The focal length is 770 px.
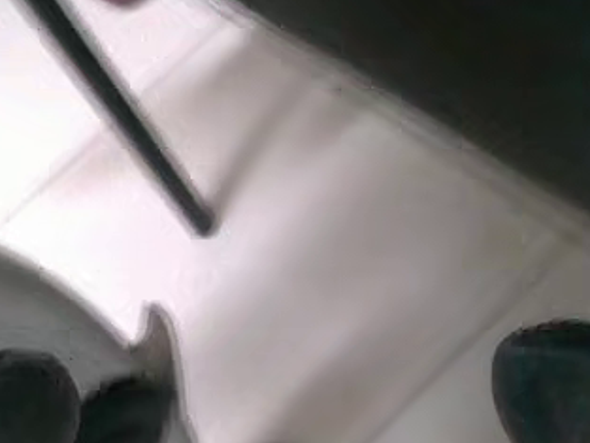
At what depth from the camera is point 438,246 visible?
0.805 m

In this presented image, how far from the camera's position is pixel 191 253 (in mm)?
841

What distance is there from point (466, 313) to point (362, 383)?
0.397ft

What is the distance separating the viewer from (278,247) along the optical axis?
82.9 cm

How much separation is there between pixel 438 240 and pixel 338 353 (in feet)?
0.531

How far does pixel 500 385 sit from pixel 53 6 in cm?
55.1

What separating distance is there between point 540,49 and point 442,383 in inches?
27.05

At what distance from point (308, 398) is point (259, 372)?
0.187ft

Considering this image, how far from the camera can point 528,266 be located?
2.515 feet

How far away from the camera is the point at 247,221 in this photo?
2.798 ft

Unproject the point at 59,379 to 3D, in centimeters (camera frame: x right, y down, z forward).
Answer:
(-3.2, 2.1, 10.0)

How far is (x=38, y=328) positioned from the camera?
32.7cm

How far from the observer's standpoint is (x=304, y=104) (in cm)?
92.3

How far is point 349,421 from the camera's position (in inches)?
28.01

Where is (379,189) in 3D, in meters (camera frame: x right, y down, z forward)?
(0.091, -0.034, 0.853)

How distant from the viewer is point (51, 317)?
33.6 cm

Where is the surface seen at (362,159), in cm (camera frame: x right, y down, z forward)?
(7.4, -6.8, 87.5)
